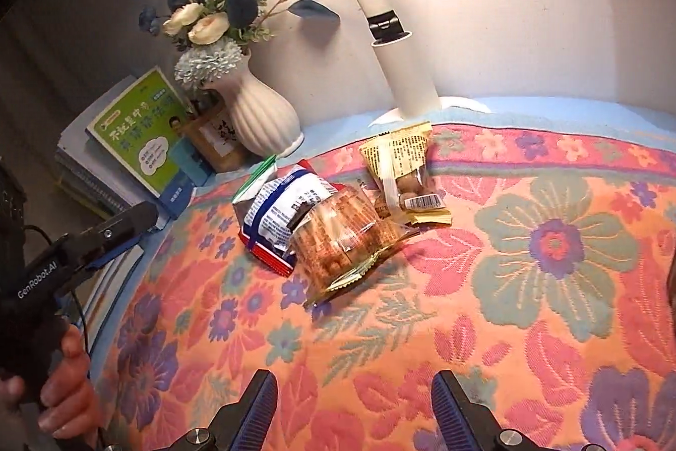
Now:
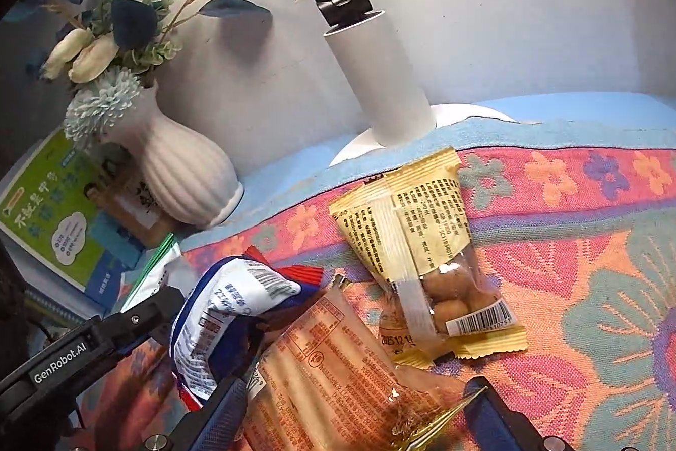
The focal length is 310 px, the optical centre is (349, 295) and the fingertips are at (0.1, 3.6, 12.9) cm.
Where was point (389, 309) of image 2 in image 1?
[379, 194]
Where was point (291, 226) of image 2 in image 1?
[336, 159]
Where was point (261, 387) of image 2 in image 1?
[307, 220]
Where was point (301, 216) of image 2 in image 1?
[343, 153]
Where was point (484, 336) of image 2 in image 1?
[425, 211]
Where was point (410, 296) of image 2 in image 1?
[389, 187]
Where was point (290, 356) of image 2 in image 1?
[326, 207]
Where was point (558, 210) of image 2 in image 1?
[489, 161]
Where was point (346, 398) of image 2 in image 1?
[351, 222]
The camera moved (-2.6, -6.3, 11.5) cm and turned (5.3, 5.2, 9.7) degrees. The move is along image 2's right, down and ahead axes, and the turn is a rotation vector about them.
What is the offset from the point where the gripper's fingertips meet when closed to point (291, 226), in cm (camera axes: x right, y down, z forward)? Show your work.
Match in image 1: (336, 159)
Lens distortion: too large to triangulate
Estimated depth ~ 20.0 cm
Right of the camera ~ -3.9 cm
Down from the camera ~ -4.6 cm
From the fingertips = (right, down, depth) - fingertips = (-3.9, -4.6, 20.0) - (0.1, 3.6, 12.9) = (-4.0, -8.2, 7.1) cm
Between the fingers? no
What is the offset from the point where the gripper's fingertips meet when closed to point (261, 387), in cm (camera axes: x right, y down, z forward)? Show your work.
Match in image 1: (307, 220)
Lens distortion: small
With the camera's turn undone = (307, 220) rotated by (-5.3, -5.2, -9.7) degrees = (269, 259)
Parallax in y = 259 - 387 = -128 px
Pixels from centre = 259 - 295 = -36 px
Depth = (focal length * move down - pixels from centre * move ahead) / parallax = (310 * (-6.3) - (-36) * 11.5) / (-128) = (-1953 - (-414)) / (-128) = -1539 / (-128) = 12.0 cm
Right of the camera ~ -3.6 cm
Down from the camera ~ 3.8 cm
From the fingertips = (right, down, depth) - fingertips = (-3.6, 3.8, 12.0) - (0.1, 3.6, 12.9) = (-3.7, 0.2, -0.9) cm
Between the fingers? maybe
